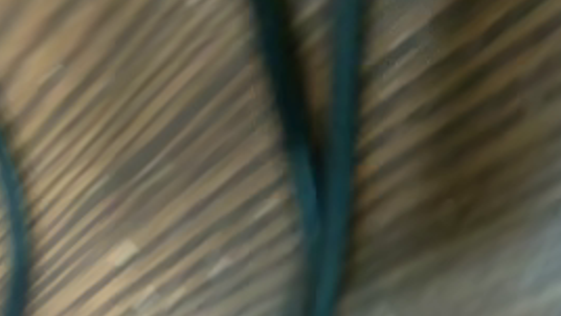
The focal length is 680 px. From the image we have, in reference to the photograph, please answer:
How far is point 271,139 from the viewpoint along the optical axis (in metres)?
0.103

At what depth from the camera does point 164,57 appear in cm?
10.2

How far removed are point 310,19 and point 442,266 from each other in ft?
0.138

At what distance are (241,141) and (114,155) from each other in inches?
0.98

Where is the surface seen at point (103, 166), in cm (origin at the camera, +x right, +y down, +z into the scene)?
(-3.1, 0.1, 11.7)

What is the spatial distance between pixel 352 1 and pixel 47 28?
1.96 inches

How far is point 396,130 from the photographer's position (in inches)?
3.74

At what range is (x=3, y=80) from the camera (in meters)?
0.115

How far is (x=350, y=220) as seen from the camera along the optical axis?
10.5 cm

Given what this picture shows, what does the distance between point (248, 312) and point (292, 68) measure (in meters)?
0.049

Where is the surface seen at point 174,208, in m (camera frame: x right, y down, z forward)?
(-0.018, 0.009, 0.116)

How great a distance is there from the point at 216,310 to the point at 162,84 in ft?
0.147

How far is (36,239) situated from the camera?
133 mm

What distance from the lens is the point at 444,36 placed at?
0.284ft

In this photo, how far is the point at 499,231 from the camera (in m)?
0.097

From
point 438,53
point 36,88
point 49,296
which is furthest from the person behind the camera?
point 49,296

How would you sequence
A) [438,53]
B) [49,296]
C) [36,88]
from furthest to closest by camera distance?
[49,296] → [36,88] → [438,53]

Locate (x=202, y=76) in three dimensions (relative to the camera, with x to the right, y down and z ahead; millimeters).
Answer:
(-12, -12, 102)

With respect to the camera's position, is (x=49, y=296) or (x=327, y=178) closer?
(x=327, y=178)

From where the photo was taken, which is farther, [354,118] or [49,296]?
[49,296]

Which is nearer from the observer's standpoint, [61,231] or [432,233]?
[432,233]

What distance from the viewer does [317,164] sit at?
102 mm

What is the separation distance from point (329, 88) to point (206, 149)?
0.024 m
